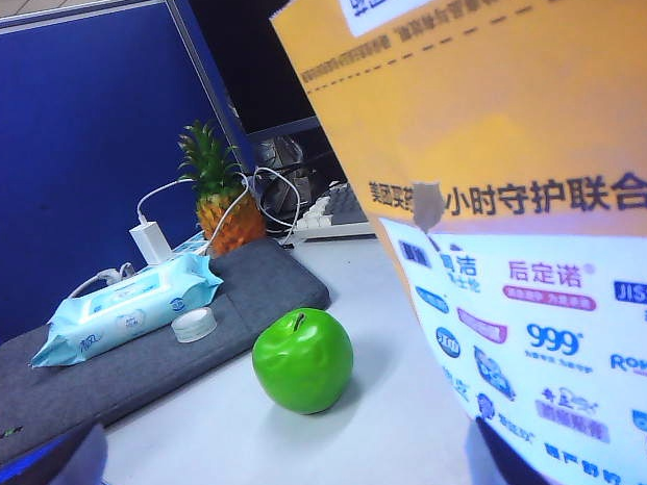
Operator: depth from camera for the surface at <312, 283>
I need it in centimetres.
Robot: 56.8 centimetres
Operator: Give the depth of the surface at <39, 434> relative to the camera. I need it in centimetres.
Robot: 46.4 centimetres
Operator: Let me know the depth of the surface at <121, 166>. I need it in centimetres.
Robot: 81.6 centimetres
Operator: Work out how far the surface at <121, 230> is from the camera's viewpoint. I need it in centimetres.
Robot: 82.1 centimetres
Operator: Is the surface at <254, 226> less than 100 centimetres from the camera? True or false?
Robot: True
